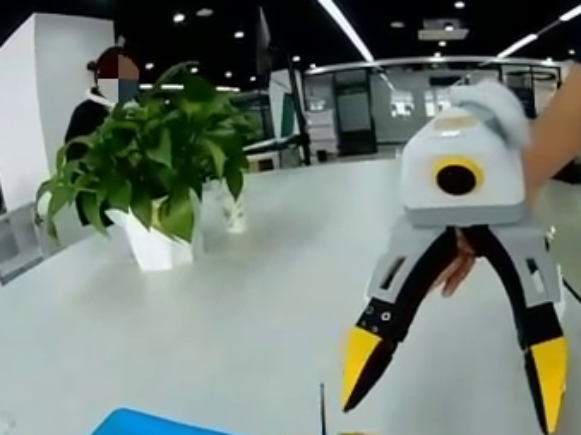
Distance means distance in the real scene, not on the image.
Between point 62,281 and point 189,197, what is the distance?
1.306ft

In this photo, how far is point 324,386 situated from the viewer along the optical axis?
0.867ft

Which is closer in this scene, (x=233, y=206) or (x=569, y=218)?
(x=233, y=206)

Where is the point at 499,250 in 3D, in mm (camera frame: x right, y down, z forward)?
(122, 16, 187)

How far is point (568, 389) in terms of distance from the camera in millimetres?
191

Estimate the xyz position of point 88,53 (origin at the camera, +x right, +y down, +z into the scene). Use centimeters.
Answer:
(-194.2, -163.5, 283.5)

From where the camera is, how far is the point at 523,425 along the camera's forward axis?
0.176 meters

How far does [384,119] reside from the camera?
5.481m

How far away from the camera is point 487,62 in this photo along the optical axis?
16.428 ft

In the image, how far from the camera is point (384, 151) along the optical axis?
5576mm

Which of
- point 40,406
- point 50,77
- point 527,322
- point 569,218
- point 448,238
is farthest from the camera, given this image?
point 569,218

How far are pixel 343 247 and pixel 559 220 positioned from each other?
3552mm

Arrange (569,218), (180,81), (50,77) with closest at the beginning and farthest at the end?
(180,81) → (50,77) → (569,218)

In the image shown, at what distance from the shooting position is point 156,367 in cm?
32.4

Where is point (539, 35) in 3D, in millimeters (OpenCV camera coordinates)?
(3871, -3201, 4337)

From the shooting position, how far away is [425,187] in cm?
19.4

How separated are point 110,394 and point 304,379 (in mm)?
189

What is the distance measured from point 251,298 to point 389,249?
0.853ft

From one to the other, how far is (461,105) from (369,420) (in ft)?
0.725

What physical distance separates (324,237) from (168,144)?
31.5cm

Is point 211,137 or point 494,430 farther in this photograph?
point 211,137

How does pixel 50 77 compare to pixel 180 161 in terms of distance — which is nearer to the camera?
pixel 180 161

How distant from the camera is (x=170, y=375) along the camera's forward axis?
0.307 metres
